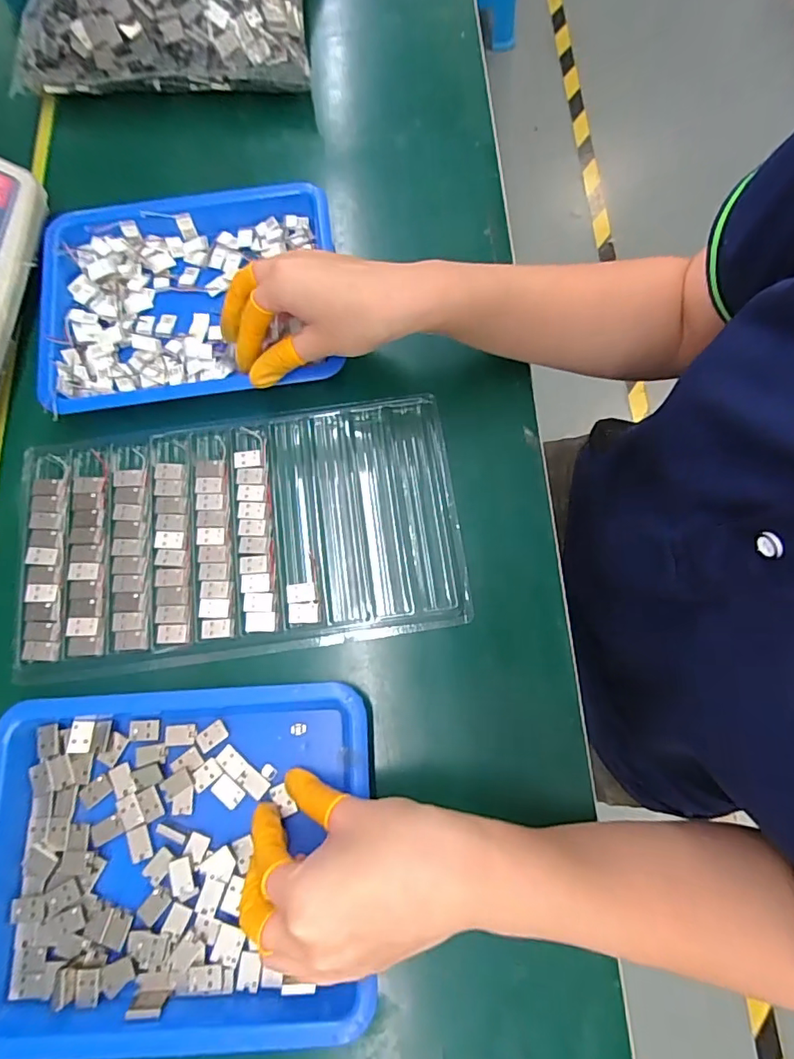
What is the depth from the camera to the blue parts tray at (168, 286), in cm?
38.3
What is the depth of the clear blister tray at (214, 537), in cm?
34.7
